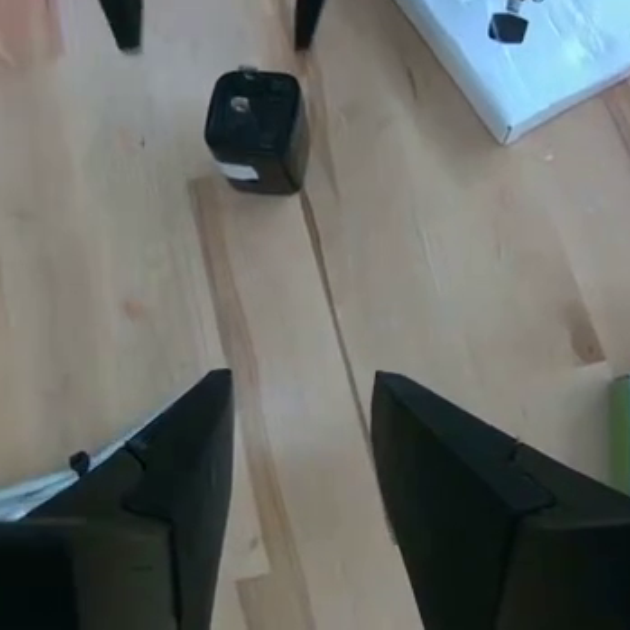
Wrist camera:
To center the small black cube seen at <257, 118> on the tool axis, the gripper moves 0.010 m left and 0.044 m up.
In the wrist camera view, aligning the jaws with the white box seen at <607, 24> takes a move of 0.118 m right and 0.076 m up.
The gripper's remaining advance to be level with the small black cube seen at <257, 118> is 0.117 m.
